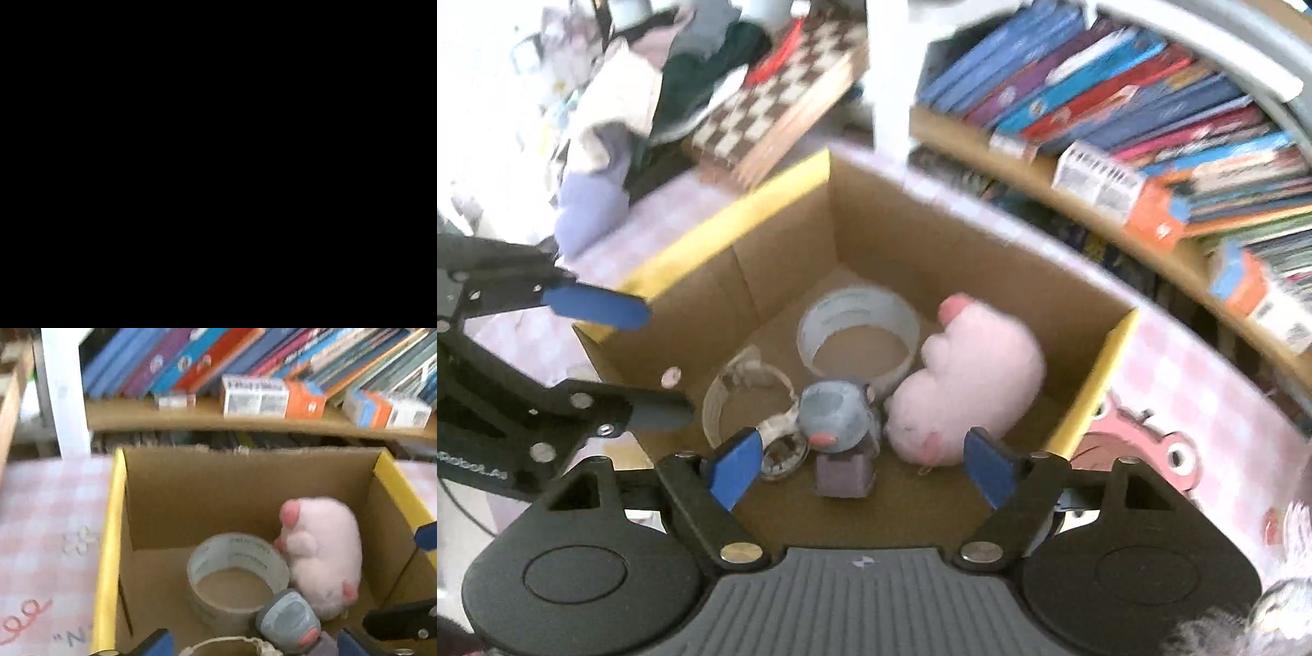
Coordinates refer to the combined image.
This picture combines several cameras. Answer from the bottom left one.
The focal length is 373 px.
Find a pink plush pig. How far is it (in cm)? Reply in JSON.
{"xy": [324, 553], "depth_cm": 30.5}
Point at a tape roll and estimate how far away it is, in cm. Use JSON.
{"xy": [236, 585], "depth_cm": 33.9}
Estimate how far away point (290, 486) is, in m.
0.33
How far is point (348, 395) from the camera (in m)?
0.53
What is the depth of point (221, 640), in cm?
28.7
